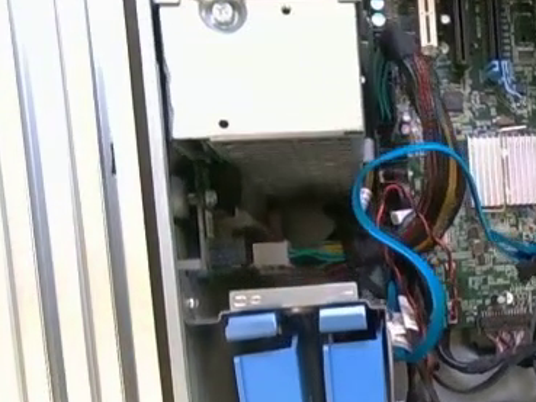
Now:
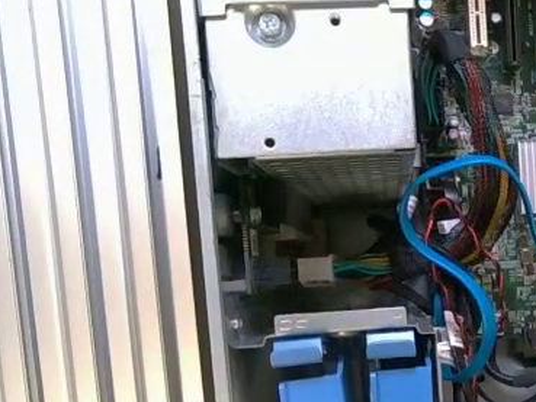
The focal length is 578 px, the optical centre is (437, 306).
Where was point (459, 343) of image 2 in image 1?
[414, 325]
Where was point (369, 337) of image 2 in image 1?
[322, 312]
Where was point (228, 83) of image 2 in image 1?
[182, 68]
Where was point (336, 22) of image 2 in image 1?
[286, 11]
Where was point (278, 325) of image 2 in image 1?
[233, 301]
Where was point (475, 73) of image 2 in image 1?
[424, 68]
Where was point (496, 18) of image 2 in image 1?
[445, 19]
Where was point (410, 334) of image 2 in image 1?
[361, 308]
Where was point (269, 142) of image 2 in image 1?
[223, 124]
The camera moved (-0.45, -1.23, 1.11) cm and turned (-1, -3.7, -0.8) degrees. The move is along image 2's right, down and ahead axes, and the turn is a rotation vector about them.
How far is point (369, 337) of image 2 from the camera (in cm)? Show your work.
Match in image 1: (322, 312)
Lens distortion: small
With the camera's turn undone = (322, 312) rotated by (1, 3.7, 0.8) degrees = (360, 301)
Disparity in y = 301 - 337 = -36 px
Pixels from centre = 301 - 306 = -5 px
Depth = (focal length * move down - pixels from centre * move ahead) / disparity = (578 * (-1.23) - (-5) * 1.11) / (-36) = (-710.94 - (-5.55)) / (-36) = -705.39 / (-36) = 19.6 cm
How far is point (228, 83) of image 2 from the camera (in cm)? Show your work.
Match in image 1: (182, 68)
Lens distortion: small
With the camera's turn undone = (182, 68) rotated by (1, 3.7, 0.8) degrees = (227, 59)
Disparity in y = 59 - 83 = -24 px
Pixels from centre = 59 - 306 = -247 px
Depth = (focal length * move down - pixels from centre * move ahead) / disparity = (578 * (-1.23) - (-247) * 1.11) / (-24) = (-710.94 - (-274.17)) / (-24) = -436.77 / (-24) = 18.2 cm
